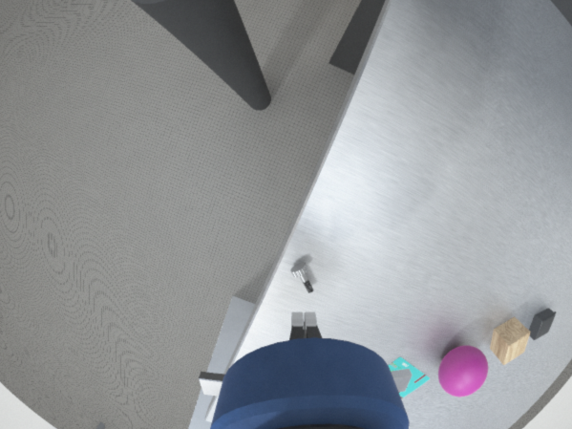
<question>Tell me if the charger located at x=541, y=323 is beyond 100 mm from the camera.</question>
<answer>yes</answer>
<question>Distance of the block located at x=509, y=340 from the lens in mm?</question>
<answer>I'd say 229 mm.</answer>
<question>Who's farther from the camera here, the bolt located at x=300, y=271 or the spot at pixel x=52, y=203?</question>
<answer>I think the spot at pixel x=52, y=203.</answer>
<question>Does the ball located at x=463, y=371 fall at a range of less than 400 mm from the camera?</question>
<answer>yes</answer>
<question>What's the as-the-crow-flies distance from the charger located at x=541, y=323 to the spot at pixel x=52, y=203 in mm?</question>
<answer>Somewhere around 1860 mm.</answer>
<question>Tell me the distance between the camera and the spot at pixel x=450, y=155. Answer in mm.</question>
<answer>It's 207 mm away.</answer>
<question>How far do you reckon the block located at x=509, y=340 is from the ball located at x=463, y=371 in mm?</question>
<answer>Estimated: 89 mm.</answer>
<question>Tell me which of the spot at pixel x=153, y=166 and the spot at pixel x=185, y=346 is more distant from the lens.</question>
<answer>The spot at pixel x=185, y=346 is deeper.</answer>
